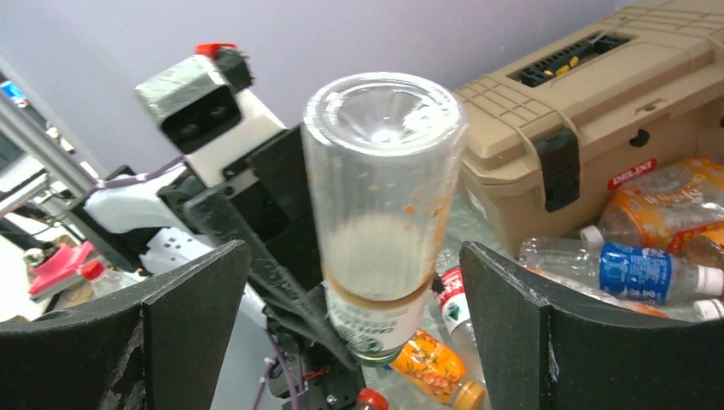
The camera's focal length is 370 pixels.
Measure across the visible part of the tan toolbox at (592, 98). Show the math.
Physical size ≈ 24.4 cm
Opposite edges: (563, 38), (630, 177)
Apparent size = √((630 − 563)² + (177 − 38)²) = 154 px
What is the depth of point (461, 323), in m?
0.474
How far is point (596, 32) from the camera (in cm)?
57.8
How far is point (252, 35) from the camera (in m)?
0.606
